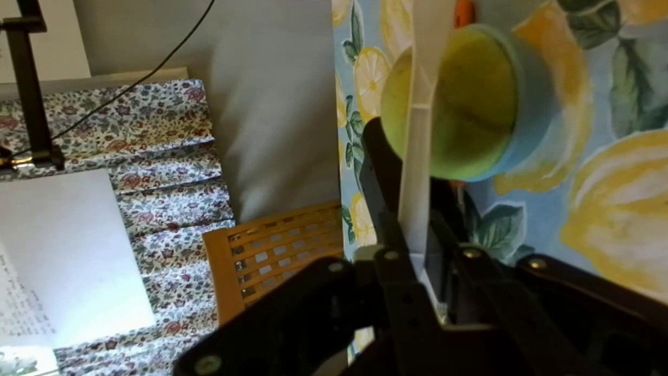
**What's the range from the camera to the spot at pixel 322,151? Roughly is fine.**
153 cm

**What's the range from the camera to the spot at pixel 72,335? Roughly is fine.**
136 cm

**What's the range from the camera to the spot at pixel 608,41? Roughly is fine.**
15 cm

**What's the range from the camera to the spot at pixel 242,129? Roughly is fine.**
143 cm

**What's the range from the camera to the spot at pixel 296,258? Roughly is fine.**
128 cm

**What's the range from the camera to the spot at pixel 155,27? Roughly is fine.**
120 cm

